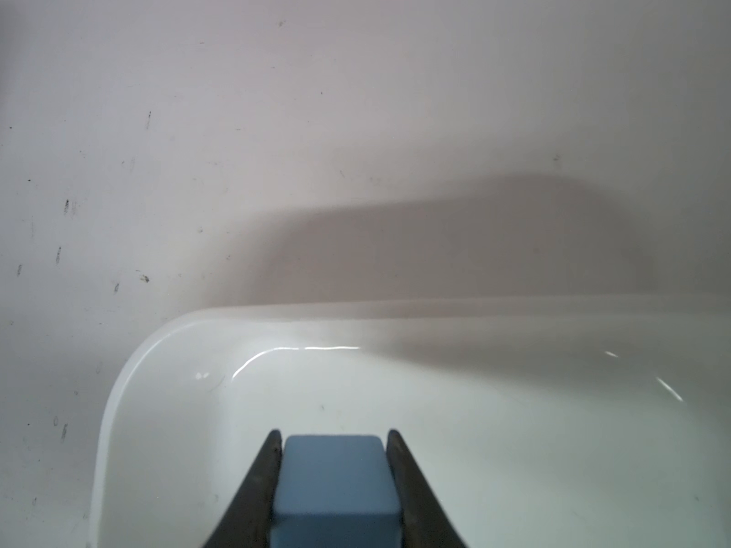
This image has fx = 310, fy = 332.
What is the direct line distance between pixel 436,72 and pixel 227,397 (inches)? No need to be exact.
8
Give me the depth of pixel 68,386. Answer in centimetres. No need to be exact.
19
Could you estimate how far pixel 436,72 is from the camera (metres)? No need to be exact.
0.18
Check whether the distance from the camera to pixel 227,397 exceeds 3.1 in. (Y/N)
Y
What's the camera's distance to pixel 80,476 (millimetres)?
179
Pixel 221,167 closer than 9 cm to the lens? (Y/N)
N
